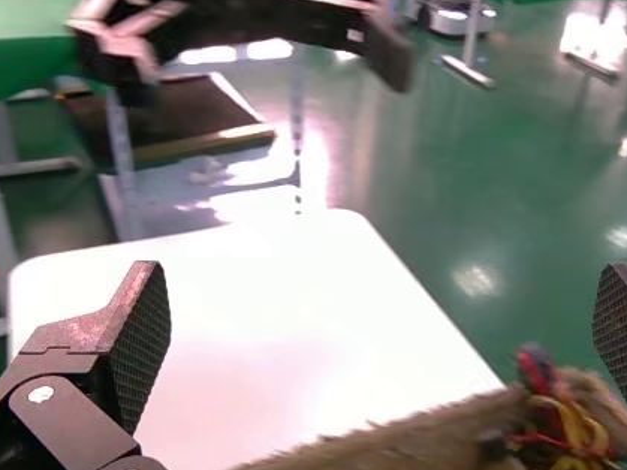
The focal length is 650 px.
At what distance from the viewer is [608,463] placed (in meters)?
0.415

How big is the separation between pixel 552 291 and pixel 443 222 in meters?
0.506

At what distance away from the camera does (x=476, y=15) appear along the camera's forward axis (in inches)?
145.78

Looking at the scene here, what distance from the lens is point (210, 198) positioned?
1808 mm

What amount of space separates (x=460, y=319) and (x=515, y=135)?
56.59 inches

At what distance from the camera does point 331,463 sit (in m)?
0.412

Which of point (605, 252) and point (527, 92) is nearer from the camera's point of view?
point (605, 252)

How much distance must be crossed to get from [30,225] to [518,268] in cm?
167.1

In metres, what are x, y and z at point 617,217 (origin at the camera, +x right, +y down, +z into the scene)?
(1.181, -0.067, 2.486)

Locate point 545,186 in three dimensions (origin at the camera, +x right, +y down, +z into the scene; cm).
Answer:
(96.9, -20.3, 268.8)

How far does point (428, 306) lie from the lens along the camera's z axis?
0.970 m

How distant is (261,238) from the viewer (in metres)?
1.106

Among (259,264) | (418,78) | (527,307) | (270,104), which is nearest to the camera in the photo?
(259,264)

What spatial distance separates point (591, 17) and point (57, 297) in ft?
16.067

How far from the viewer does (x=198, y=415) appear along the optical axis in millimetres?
787

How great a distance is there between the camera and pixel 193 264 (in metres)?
1.044

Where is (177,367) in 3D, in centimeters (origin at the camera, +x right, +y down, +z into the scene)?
(-17.6, 17.2, 85.4)

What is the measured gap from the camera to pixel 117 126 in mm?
1575

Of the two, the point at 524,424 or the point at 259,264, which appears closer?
the point at 524,424

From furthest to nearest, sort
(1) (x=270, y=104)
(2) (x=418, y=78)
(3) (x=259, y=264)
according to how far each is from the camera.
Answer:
(2) (x=418, y=78), (1) (x=270, y=104), (3) (x=259, y=264)

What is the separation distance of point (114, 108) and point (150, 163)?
302mm

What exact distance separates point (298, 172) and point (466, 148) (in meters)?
1.328

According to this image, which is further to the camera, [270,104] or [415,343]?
[270,104]
